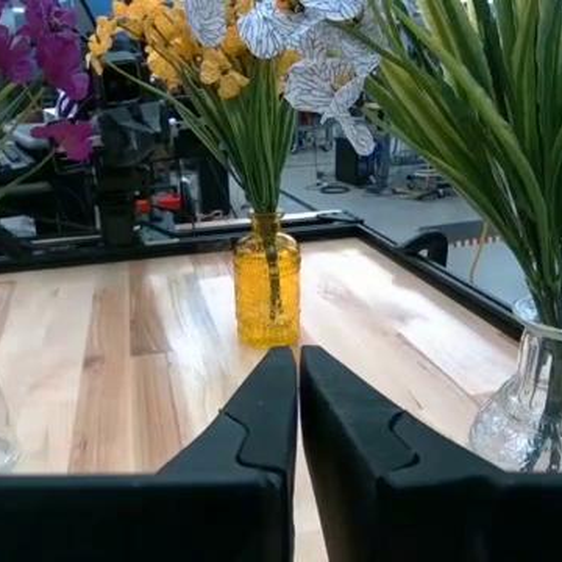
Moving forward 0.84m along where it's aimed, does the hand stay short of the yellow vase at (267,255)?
no
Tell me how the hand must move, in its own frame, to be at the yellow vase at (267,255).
right by 0.007m, down by 0.093m, forward by 0.379m
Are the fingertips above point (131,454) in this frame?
yes
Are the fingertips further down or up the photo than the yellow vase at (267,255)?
down
